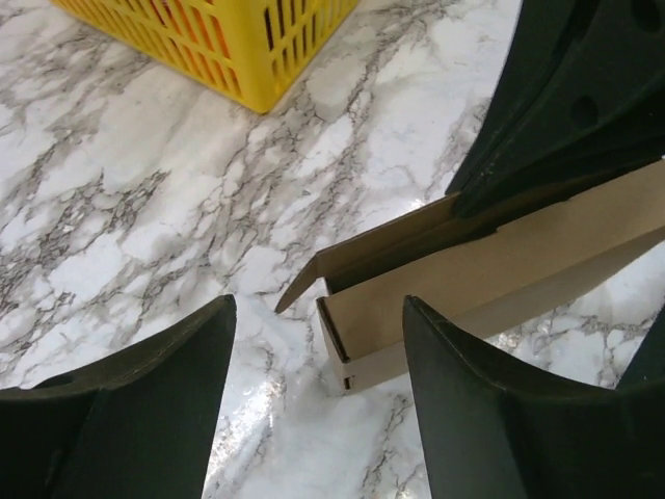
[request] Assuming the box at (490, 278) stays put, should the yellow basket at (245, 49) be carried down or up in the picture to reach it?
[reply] down
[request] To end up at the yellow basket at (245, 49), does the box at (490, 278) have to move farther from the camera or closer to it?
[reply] farther
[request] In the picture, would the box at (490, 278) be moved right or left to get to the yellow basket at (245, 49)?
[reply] left
